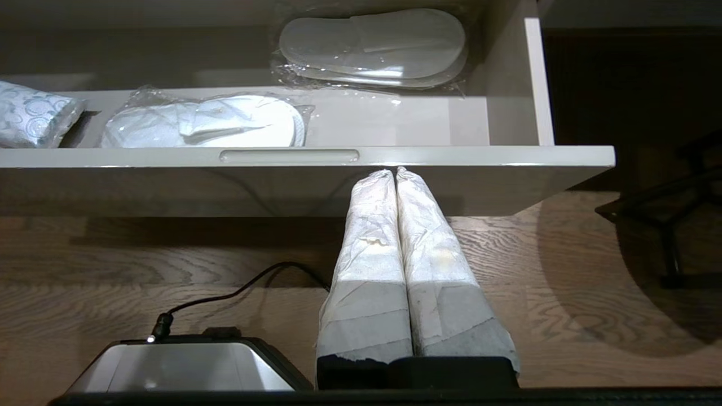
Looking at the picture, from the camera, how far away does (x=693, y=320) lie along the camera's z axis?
855 millimetres

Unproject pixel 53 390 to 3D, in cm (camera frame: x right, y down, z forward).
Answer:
(-71.0, 42.2, 83.2)

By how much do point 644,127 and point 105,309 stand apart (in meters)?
1.427

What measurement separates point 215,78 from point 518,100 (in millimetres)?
439

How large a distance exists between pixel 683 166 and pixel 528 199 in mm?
808

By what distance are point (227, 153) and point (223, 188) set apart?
0.236ft

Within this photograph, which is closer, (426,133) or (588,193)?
(426,133)

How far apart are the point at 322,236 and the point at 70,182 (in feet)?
1.891

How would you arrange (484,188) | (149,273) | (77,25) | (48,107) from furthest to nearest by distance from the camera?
(149,273), (77,25), (48,107), (484,188)

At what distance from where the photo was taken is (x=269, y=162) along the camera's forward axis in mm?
312

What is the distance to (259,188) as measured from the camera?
37.2 centimetres

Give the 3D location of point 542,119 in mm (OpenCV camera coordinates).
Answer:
(185, -89, 369)

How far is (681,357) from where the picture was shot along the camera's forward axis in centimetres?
83.7

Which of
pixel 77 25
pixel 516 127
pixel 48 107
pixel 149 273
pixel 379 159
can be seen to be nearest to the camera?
pixel 379 159

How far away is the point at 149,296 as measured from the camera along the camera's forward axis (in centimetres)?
87.3

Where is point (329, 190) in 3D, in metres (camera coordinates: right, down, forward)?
(-0.034, -0.017, 0.380)

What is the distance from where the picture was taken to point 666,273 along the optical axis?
86.5 centimetres

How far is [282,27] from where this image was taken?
0.556 metres

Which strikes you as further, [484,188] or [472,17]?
[472,17]

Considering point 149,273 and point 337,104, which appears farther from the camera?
point 149,273

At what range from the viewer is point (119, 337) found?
854 mm

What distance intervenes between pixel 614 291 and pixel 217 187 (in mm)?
908

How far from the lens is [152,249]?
0.900 m
